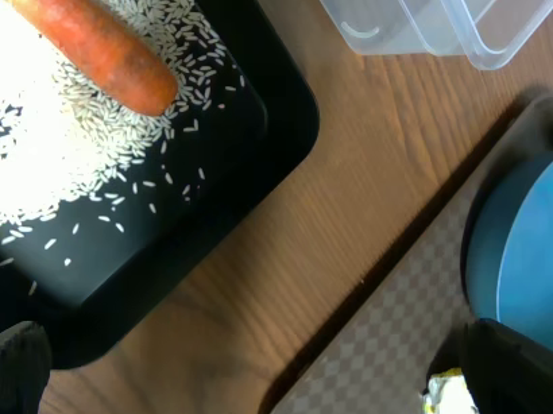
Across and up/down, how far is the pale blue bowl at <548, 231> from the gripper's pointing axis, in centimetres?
right by 28.8 cm, down by 15.4 cm
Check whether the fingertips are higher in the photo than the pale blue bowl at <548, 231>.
no
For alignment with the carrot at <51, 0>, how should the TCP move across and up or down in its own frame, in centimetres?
left by 8.4 cm, up by 6.3 cm
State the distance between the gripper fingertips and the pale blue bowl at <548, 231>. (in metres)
approx. 0.443 m
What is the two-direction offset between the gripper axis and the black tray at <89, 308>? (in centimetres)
left by 8.8 cm, down by 8.5 cm
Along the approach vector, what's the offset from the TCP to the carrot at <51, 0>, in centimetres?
approx. 12.5 cm
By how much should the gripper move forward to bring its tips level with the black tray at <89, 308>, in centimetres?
approx. 10.9 cm
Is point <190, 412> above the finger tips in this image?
no
